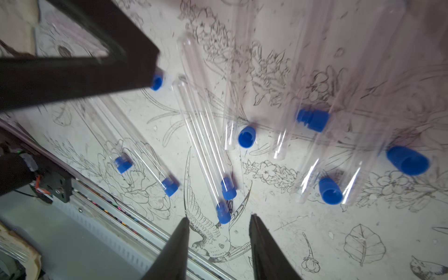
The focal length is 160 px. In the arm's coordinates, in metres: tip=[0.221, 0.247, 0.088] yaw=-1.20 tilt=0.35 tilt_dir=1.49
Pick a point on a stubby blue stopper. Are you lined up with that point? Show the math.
Stubby blue stopper: pixel (315, 118)
Spot straight below the gripper: (245, 163)
Error right in the image ~ 0.055 m
Error up in the image ~ 0.053 m
Image right, in the arm's axes = (cos(yaw), sin(yaw)) = (cos(-1.20), sin(-1.20)) = (0.362, -0.932)
Image up, in the arm's axes = (-sin(yaw), cos(yaw)) = (0.932, 0.362)
Move = error right * image right + error up * image up = 0.055 * (0.362, -0.932) + 0.053 * (0.932, 0.362) = (0.069, -0.032) m
Goal = tip + move = (0.221, 0.247) + (0.069, -0.032) = (0.290, 0.215) m
Length of the move = sqrt(0.069**2 + (-0.032)**2) = 0.076 m
Lined up (within 0.02 m)? 0.076 >= 0.02, so no
